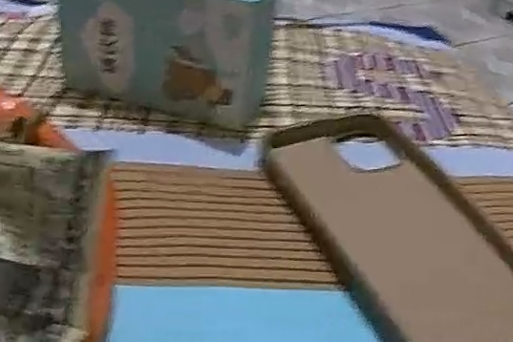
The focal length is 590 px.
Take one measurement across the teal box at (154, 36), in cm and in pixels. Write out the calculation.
Actual size ≈ 11.2 cm
Endpoints: (58, 21), (271, 55)
Apparent size = √((271 − 58)² + (55 − 21)²) = 216 px
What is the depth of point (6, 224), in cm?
16.1
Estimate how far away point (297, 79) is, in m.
0.338
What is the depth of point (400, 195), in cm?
25.1
